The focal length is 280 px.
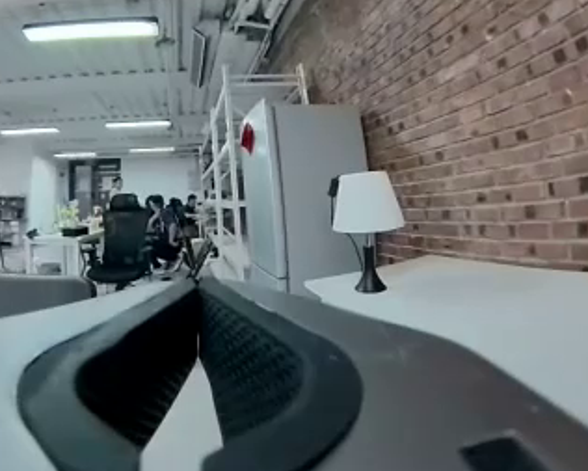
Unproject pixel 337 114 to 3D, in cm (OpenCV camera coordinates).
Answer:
(25.2, -60.4, 141.2)

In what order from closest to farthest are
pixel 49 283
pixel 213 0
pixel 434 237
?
pixel 49 283 → pixel 434 237 → pixel 213 0

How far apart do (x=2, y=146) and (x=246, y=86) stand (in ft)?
14.817

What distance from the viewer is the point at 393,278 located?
3.518ft

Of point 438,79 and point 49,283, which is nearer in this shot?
point 49,283

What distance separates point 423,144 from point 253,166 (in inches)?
33.08

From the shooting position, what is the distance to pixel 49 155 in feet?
11.203

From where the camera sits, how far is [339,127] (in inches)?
55.94

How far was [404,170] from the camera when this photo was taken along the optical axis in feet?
4.488

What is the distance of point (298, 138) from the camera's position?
1334 mm

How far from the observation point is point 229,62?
8.691 feet

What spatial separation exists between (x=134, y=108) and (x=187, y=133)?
918mm

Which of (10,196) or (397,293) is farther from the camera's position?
(10,196)

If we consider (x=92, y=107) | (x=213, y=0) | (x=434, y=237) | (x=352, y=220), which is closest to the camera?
(x=352, y=220)

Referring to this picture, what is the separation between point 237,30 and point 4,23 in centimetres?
246.9

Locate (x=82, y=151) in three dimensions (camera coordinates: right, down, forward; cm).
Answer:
(-325.9, -115.5, 343.4)

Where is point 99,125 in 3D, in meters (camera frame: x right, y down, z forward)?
(-2.941, -1.571, 3.377)

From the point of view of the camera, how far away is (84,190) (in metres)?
3.698

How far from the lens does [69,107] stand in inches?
122.44

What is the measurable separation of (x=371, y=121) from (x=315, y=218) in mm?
625

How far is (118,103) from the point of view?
331.3 cm

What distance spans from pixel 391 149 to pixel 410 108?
9.22 inches
